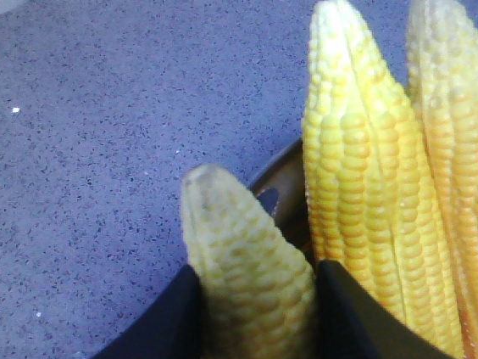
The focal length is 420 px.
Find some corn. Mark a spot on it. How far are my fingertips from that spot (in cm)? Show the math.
Where the fingertips would meet: at (259, 292), depth ≈ 12.0 cm
Corn: at (375, 218), depth ≈ 13.6 cm
Ahead = object depth − fingertip depth = 13.6 − 12.0 = 1.6 cm
Right of the fingertips ≈ 3.7 cm
Down from the fingertips ≈ -2.0 cm
Distance = √(ahead² + right² + down²) = √(1.6² + 3.7² + (-2.0)²) = 4.5 cm
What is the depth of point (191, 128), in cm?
32.9
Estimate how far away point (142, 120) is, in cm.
33.1
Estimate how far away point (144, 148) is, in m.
0.321
